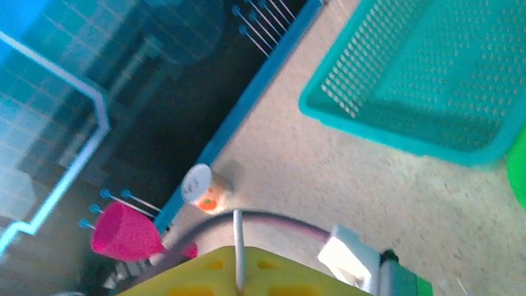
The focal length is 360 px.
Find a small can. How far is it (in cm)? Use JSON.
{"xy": [205, 188], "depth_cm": 61.6}
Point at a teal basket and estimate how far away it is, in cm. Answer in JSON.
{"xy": [421, 76], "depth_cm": 51.0}
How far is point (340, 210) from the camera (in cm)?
49.2
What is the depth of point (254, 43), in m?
0.791
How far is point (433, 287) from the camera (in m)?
0.373
